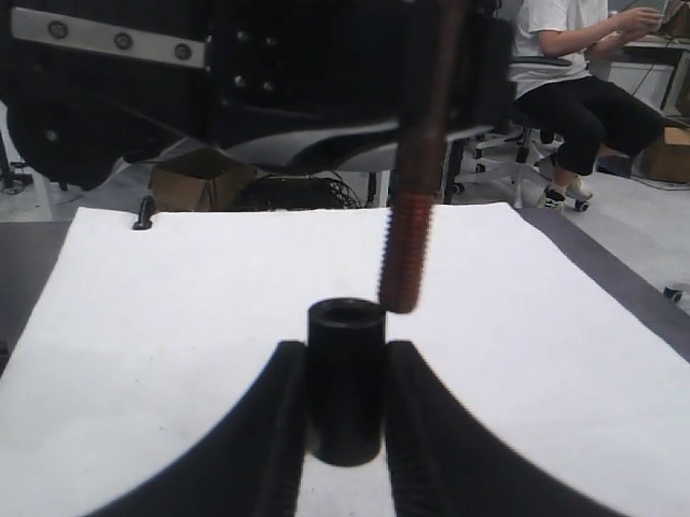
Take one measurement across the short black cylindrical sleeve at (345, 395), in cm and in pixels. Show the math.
Actual size ≈ 3.5 cm
Endpoints: (345, 297), (345, 466)
Apparent size = 466 − 297 = 169 px
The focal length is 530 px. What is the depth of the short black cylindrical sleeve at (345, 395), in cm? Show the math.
Distance = focal length × actual size / apparent size = 530 × 3.5 / 169 = 11.0 cm
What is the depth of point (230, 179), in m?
2.078
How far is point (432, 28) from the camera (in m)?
0.091
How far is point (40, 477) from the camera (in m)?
0.349
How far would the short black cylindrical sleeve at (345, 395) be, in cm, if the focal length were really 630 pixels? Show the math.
Distance = focal length × actual size / apparent size = 630 × 3.5 / 169 = 13.0 cm
